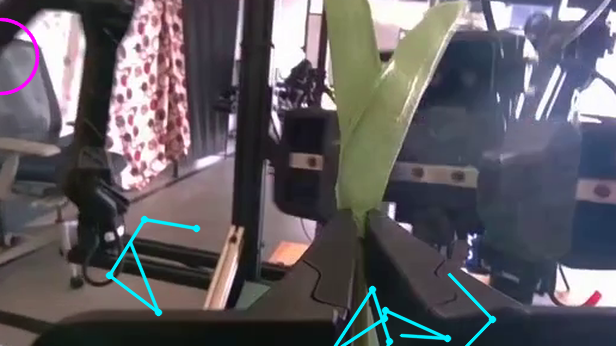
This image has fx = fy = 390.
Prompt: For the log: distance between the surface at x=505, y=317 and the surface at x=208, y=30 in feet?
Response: 13.1 ft.

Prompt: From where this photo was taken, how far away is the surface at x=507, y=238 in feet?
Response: 0.5 ft.

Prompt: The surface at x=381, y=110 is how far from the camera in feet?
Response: 0.4 ft.

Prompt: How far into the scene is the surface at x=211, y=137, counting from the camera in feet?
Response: 12.9 ft.

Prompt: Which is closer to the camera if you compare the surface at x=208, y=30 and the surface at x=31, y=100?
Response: The surface at x=31, y=100.

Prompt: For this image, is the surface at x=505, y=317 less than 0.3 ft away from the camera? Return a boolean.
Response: True

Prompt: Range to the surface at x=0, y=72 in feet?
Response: 6.4 ft.

